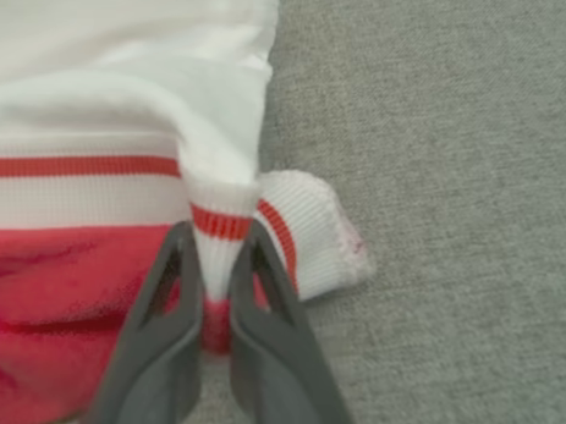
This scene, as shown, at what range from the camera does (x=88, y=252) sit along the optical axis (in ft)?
0.362

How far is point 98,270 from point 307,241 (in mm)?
40

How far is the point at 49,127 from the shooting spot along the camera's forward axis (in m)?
0.113

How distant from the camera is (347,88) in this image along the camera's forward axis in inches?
6.90

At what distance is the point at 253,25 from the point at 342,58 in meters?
0.038

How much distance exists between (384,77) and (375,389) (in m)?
0.091

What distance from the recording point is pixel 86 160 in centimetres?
11.1

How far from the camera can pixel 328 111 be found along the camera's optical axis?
0.558 ft

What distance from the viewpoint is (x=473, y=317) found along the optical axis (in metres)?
0.133

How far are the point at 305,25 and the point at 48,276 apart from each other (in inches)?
4.85

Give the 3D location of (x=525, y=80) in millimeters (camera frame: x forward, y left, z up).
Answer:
(174, -65, 36)

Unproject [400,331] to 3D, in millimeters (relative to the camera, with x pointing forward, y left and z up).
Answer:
(131, -24, -25)

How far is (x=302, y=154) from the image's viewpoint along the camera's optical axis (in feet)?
0.528

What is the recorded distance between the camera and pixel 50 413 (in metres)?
0.119

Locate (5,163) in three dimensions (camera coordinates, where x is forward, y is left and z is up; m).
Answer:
(0.111, 0.054, 0.009)

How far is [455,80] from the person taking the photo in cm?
17.6
